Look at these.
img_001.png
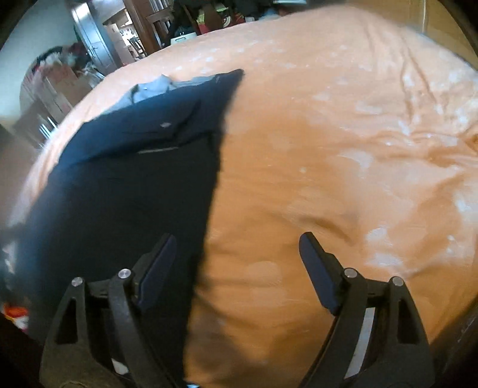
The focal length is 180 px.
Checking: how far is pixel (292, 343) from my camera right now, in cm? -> 8.2 centimetres
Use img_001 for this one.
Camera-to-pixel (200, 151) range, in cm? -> 18.6 centimetres
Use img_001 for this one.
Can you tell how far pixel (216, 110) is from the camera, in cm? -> 21.6 centimetres
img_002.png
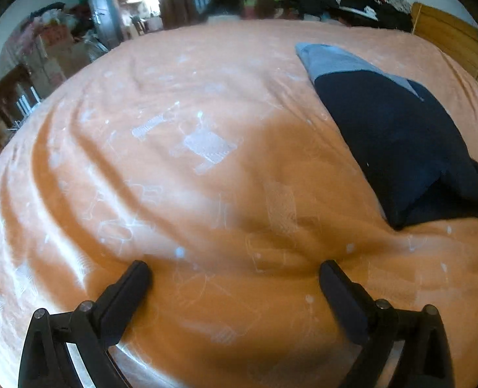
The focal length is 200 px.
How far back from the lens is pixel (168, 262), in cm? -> 11.5 centimetres
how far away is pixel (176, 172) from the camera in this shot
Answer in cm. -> 14.7 centimetres
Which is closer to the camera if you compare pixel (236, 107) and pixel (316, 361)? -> pixel (316, 361)
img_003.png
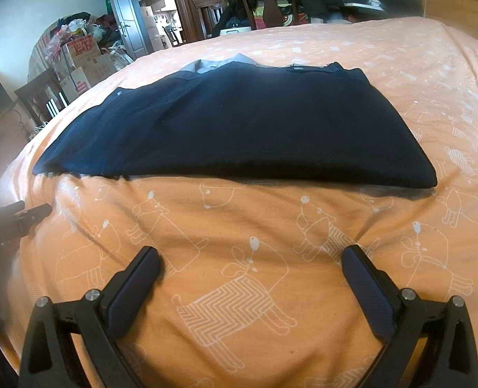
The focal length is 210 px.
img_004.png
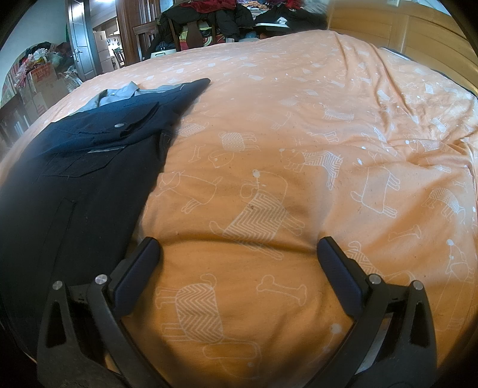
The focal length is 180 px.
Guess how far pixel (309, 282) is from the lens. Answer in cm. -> 8.1 centimetres
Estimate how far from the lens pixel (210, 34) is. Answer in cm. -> 106.3 centimetres
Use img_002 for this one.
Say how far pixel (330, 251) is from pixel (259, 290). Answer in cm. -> 5.2 centimetres
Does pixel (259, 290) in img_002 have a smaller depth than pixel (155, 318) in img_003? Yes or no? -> no
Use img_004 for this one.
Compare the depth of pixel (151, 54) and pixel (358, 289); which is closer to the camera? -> pixel (358, 289)
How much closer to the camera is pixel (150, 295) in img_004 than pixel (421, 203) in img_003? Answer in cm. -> 2.4 centimetres
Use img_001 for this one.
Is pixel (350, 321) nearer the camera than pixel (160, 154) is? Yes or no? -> yes
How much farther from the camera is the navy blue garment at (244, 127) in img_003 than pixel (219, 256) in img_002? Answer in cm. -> 4.8 centimetres
